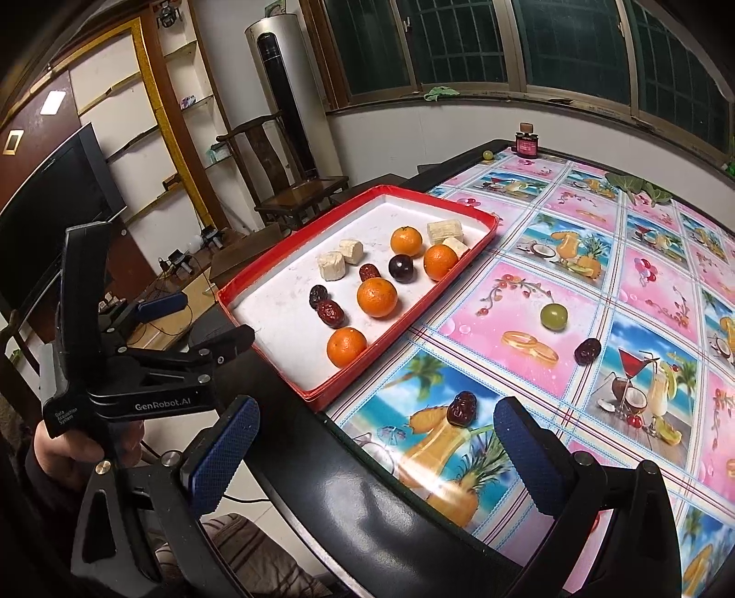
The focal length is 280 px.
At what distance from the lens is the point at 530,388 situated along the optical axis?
190 mm

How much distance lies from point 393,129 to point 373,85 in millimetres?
419

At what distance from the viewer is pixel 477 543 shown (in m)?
0.125

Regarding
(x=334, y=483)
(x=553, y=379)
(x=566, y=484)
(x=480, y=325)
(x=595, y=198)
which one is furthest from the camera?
(x=595, y=198)

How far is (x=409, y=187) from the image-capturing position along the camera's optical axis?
49.7 centimetres

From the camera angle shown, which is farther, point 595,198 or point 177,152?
point 177,152

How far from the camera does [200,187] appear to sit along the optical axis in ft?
4.874

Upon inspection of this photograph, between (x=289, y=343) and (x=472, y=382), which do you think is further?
(x=289, y=343)

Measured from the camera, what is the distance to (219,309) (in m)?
0.339

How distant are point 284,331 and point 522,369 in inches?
8.88

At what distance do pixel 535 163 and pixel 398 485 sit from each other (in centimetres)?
69.2

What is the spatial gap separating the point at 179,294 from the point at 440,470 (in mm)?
265

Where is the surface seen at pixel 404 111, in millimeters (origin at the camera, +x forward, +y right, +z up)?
(1388, 181, 1249)

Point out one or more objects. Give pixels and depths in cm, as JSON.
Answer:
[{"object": "green grape", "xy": [553, 315], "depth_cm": 21.1}]

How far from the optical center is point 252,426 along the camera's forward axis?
3.92 inches

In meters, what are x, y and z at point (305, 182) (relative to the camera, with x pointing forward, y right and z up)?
(1.629, -0.449, 0.856)

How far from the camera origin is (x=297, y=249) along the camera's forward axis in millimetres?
363

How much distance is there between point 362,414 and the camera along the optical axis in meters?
0.207
